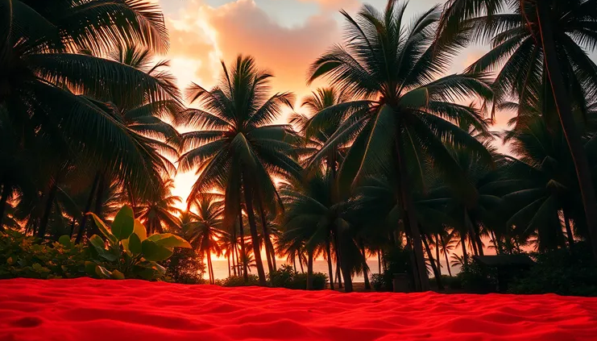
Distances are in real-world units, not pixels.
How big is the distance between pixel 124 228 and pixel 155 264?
0.68 meters

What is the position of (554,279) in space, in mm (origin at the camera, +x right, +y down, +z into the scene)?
(5909, 2515, 8638)

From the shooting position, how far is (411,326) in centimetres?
211

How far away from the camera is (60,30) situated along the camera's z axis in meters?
6.99

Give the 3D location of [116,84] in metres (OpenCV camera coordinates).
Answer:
(-3.54, -1.67, 7.16)

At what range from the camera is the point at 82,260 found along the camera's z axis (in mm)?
4796

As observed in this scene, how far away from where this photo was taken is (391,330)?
194cm

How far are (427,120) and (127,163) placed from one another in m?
8.80

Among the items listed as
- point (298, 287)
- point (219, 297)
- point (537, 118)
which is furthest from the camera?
point (298, 287)

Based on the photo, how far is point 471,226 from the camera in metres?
19.7

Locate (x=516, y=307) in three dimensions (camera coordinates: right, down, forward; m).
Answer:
(1.63, 1.03, 2.79)

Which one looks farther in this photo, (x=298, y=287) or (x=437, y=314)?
(x=298, y=287)

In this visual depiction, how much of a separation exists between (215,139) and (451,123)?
31.0ft

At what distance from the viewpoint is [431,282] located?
78.1ft

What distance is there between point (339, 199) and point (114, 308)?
32.6 feet

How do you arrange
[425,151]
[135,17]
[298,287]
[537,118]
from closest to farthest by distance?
[135,17] < [425,151] < [537,118] < [298,287]

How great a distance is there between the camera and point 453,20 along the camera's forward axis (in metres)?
8.45

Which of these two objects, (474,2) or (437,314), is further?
(474,2)

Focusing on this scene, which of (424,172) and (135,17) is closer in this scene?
(135,17)

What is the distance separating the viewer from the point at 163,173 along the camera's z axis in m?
15.7

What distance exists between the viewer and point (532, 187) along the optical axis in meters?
18.1

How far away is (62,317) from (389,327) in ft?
5.51

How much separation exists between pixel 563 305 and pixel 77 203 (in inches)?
1020
